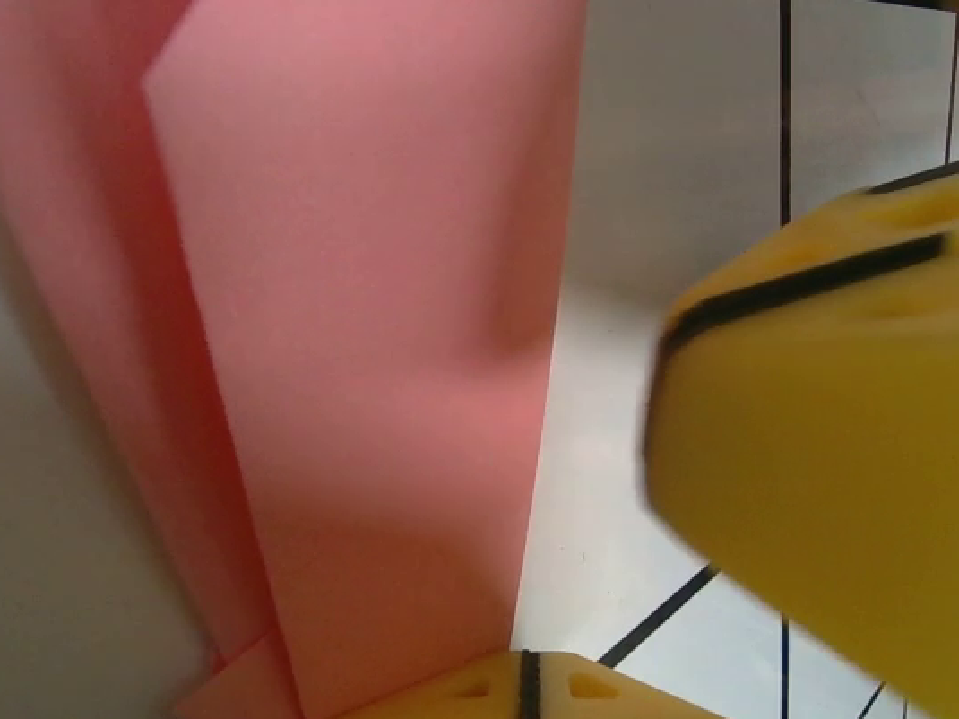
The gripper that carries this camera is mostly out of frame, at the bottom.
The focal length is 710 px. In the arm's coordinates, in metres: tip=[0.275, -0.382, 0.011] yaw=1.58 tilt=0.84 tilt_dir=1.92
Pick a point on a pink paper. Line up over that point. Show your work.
Pink paper: at (368, 146)
Going straight down, the gripper lands at: (504, 672)
Offset right in the image ≈ -0.024 m
Offset up in the image ≈ 0.064 m
Image right, in the arm's axes = (cos(yaw), sin(yaw)) = (cos(1.58), sin(1.58)) = (-0.009, 1.000)
Image up, in the arm's axes = (-sin(yaw), cos(yaw)) = (-1.000, -0.009)
Move = offset right × image right + offset up × image up = -0.024 × (-0.009, 1.000) + 0.064 × (-1.000, -0.009) = (-0.064, -0.025) m
Goal = tip + move = (0.275, -0.382) + (-0.064, -0.025) = (0.211, -0.407) m
Distance to move = √((-0.064)² + (-0.025)²) = 0.069 m
Lined up before the move (within 0.02 m)? 0.069 ≥ 0.02, so no
